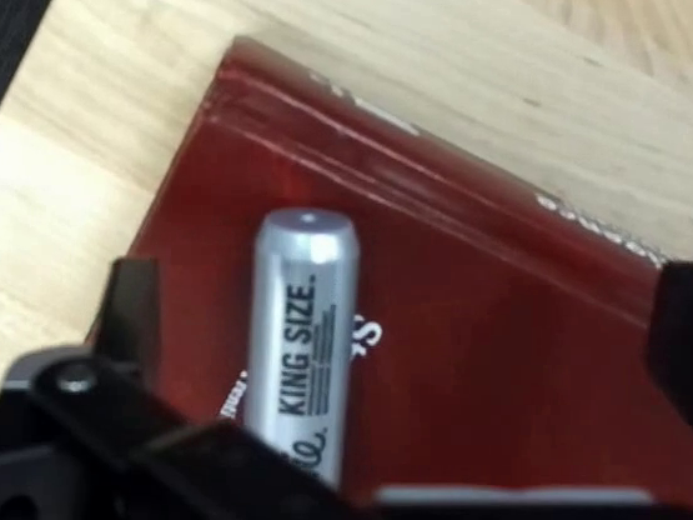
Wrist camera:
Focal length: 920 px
Question: Compute the norm of the vector from point x=684, y=189 to point x=272, y=205. I need it in mm.
Answer: 110

Question: For this image, determine the depth of the marker. I need it in mm.
Answer: 185

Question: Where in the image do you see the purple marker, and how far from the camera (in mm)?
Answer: not found

Question: Could you tell me how far apart point x=142, y=34 and point x=49, y=51 really are, in mm?
Answer: 23

